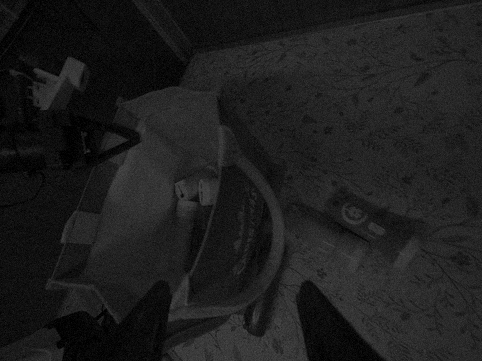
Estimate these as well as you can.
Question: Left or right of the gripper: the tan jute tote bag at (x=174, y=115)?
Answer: left

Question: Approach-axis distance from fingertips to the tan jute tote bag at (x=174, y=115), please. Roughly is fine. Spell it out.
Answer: twenty-two centimetres

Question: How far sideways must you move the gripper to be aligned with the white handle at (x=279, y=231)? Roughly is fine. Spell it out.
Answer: five centimetres right

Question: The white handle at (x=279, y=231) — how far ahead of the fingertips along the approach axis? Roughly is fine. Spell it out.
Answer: thirteen centimetres

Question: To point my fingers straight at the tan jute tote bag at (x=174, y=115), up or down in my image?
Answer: up

